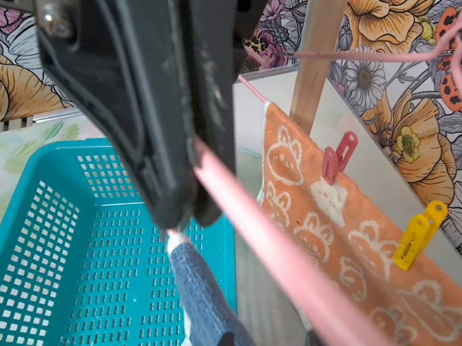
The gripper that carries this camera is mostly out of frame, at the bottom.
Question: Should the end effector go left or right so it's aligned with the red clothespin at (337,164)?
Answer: Right.

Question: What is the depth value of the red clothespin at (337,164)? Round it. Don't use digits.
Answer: Twenty-three centimetres.

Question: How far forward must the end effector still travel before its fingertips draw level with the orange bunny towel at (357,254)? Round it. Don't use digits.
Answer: Sixteen centimetres.

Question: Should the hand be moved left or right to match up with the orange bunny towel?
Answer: Right.

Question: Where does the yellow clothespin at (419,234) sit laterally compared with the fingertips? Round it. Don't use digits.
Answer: Ten centimetres right.

